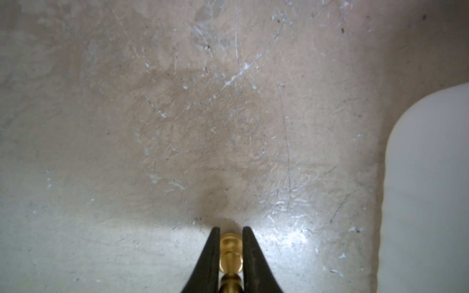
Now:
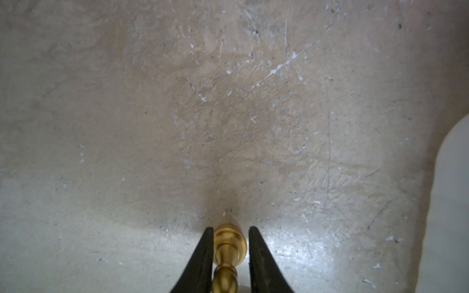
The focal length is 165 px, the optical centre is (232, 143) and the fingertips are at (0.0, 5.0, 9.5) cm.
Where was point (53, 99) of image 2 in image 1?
[14, 128]
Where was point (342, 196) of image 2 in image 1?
[304, 194]
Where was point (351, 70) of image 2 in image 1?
[301, 75]
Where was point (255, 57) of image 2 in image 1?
[209, 71]
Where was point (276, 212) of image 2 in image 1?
[243, 215]
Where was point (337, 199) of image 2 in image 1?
[299, 197]
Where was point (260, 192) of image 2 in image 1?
[226, 198]
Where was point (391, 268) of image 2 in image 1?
[355, 256]
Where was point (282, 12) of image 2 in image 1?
[231, 26]
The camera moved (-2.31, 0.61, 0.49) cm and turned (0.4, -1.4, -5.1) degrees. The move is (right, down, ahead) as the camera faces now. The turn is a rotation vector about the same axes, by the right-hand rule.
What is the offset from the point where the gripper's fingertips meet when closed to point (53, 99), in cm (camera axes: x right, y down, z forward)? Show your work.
Match in image 1: (14, 128)
Lens distortion: small
Without the rotation = (14, 128) rotated by (-0.4, 1.4, 5.1) degrees = (27, 111)
Parallax in x = 27 - 53 = -26 px
Pixels from centre = 27 - 232 = -205 px
Depth = (focal length * move right - pixels from centre * move ahead) / parallax = (165 * (-2.31) - (-205) * 0.49) / (-26) = (-381.15 - (-100.45)) / (-26) = -280.7 / (-26) = 10.8 cm
Right of the camera = (x - centre x) * depth / focal length = (53 - 232) * 10.8 / 165 = -11.7 cm
Down from the camera = (y - centre y) * depth / focal length = (99 - 143) * 10.8 / 165 = -2.9 cm
From the fingertips = (right, down, depth) - fingertips = (-11.7, -2.9, 10.8) - (0.0, 5.0, 9.5) = (-11.7, -7.9, 1.3) cm
Between the fingers? no
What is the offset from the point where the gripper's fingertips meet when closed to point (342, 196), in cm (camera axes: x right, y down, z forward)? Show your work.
Match in image 1: (304, 194)
Lens distortion: small
Without the rotation = (304, 194) rotated by (-0.4, 1.4, 5.1) degrees = (304, 202)
Parallax in x = 304 - 342 = -38 px
Pixels from centre = 304 - 232 = 72 px
Depth = (focal length * move right - pixels from centre * move ahead) / parallax = (165 * (-2.31) - 72 * 0.49) / (-38) = (-381.15 - 35.28) / (-38) = -416.43 / (-38) = 11.0 cm
Right of the camera: about 7.4 cm
Down from the camera: about 3.3 cm
From the fingertips = (right, down, depth) - fingertips = (7.4, 3.3, 11.0) - (0.0, 5.0, 9.5) = (7.4, -1.7, 1.5) cm
Between the fingers? no
